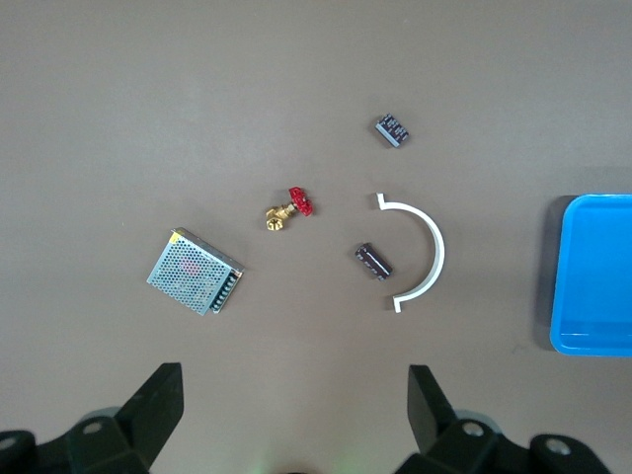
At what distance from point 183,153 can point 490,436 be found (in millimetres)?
619

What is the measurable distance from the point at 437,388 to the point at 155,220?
0.612m

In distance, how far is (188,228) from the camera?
64.4 cm

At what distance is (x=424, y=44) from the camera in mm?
583

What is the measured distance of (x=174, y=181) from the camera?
632 mm

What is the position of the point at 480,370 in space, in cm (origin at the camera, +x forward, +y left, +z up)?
(66.7, -28.3, -22.7)

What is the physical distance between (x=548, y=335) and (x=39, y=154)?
0.912 metres

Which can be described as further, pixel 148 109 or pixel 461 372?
pixel 461 372

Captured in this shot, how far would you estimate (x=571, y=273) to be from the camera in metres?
0.628

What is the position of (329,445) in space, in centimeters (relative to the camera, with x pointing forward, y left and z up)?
(70.3, -1.9, -37.8)

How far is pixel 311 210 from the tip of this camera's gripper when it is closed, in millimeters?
452

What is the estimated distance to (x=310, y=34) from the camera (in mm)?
587

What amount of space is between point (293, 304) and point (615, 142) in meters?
0.577

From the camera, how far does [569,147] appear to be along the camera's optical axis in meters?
0.600

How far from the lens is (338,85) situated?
23.53 inches

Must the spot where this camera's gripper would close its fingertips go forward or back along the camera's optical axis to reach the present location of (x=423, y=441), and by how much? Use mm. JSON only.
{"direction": "back", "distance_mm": 36}

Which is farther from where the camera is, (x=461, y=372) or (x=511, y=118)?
(x=461, y=372)

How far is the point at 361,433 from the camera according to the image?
0.696 m

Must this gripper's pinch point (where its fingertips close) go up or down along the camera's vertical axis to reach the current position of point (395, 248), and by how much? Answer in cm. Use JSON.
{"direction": "up", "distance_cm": 5.0}

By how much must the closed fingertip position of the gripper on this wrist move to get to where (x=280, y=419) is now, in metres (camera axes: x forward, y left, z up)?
(0.533, 0.060, -0.263)

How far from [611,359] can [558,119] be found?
420 millimetres

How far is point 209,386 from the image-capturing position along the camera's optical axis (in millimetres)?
692

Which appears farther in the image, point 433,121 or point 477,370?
point 477,370

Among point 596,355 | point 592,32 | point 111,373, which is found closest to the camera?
point 592,32

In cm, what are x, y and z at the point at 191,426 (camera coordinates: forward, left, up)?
(70.7, 23.8, -34.4)

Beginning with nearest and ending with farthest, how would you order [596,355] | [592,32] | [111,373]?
[592,32] → [596,355] → [111,373]

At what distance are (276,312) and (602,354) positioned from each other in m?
0.542
